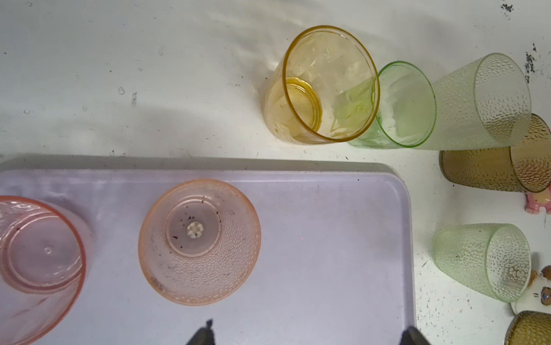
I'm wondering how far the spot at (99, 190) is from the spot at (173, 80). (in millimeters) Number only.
103

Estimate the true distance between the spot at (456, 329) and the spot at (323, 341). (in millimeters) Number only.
188

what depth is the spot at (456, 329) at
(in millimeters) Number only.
367

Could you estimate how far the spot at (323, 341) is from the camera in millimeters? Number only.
308

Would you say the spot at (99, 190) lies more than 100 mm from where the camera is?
yes

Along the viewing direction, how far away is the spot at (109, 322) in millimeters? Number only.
254

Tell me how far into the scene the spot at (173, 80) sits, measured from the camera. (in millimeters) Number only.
281

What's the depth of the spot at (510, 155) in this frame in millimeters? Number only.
279

